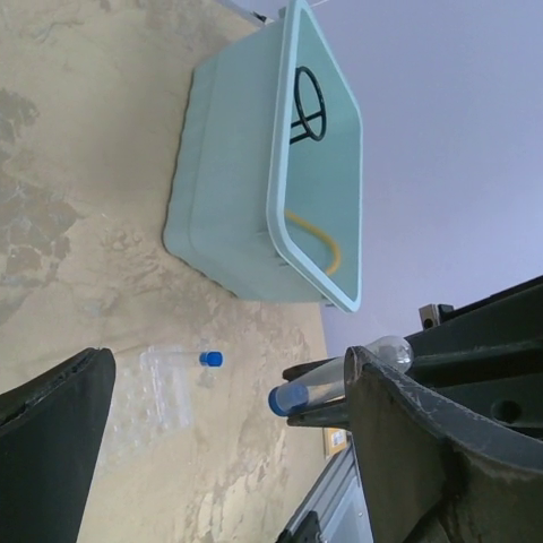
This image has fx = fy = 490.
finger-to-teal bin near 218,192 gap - 0.322m.
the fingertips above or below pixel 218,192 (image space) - Below.
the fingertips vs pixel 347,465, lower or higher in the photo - Higher.
